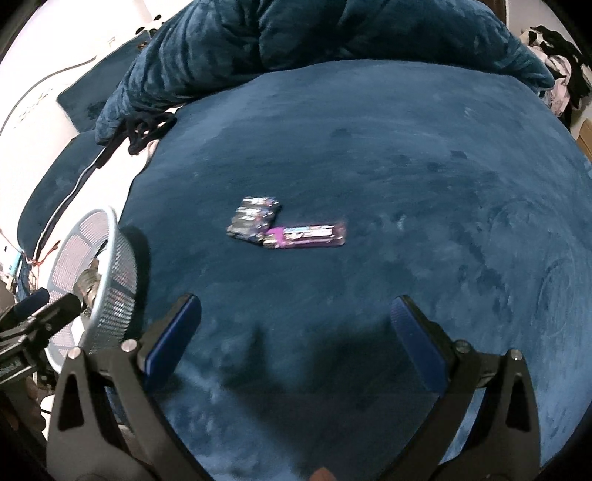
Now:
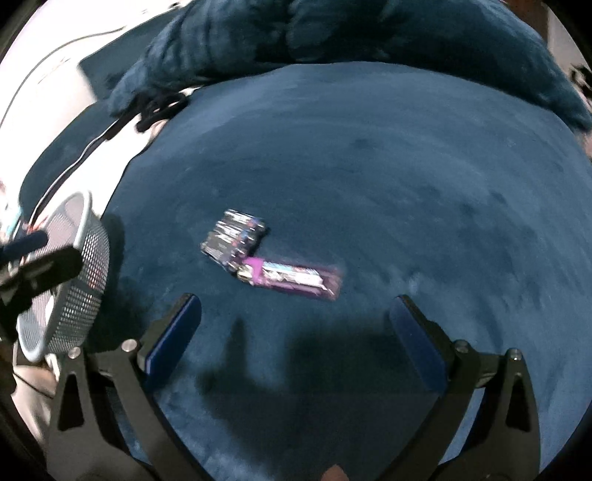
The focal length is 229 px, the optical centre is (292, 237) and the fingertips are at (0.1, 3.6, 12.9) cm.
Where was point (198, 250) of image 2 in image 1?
[225, 234]
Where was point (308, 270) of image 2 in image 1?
[320, 226]
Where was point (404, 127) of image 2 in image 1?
[376, 113]
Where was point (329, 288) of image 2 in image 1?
[338, 235]
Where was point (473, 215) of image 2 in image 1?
[439, 170]
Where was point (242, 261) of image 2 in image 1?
[266, 232]
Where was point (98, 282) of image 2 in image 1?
[129, 284]
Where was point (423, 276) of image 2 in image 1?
[407, 217]
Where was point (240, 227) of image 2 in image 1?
[259, 207]
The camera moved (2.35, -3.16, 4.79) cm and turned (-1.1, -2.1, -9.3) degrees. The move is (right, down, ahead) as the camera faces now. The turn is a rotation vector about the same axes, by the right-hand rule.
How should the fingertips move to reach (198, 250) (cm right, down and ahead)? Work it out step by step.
In image 1: (225, 234)
Lens distortion: too large to triangulate
Estimated depth ≈ 20.0 cm
Right of the camera ≈ -8.8 cm
Down from the camera ≈ 1.2 cm
From the fingertips = (right, down, depth) − fingertips = (-8.8, 1.2, 20.0) − (0.1, 3.6, 12.9) = (-8.9, -2.4, 7.1) cm
If I closed now, would that point be between the fingertips? no
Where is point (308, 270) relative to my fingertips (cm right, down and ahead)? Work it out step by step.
In image 1: (320, 226)
Lens distortion: small
Corrected for the turn = (320, 226) rotated by (1.1, 2.1, 9.3) degrees = (330, 227)
Disparity in y = 227 − 270 = -43 px
Pixels from centre = 227 − 237 = -10 px
Depth = (focal length × move down − pixels from centre × move ahead) / disparity = (229 × (-3.16) − (-10) × 4.79) / (-43) = (-723.64 − (-47.9)) / (-43) = -675.74 / (-43) = 15.7 cm
Right of the camera = (x − centre x) × depth / focal length = (308 − 292) × 15.7 / 229 = 1.1 cm
Down from the camera = (y − centre y) × depth / focal length = (270 − 237) × 15.7 / 229 = 2.3 cm
From the fingertips = (right, down, depth) − fingertips = (1.1, 2.3, 15.7) − (0.1, 3.6, 12.9) = (1.0, -1.3, 2.8) cm
If I closed now, would that point be between the fingertips? no
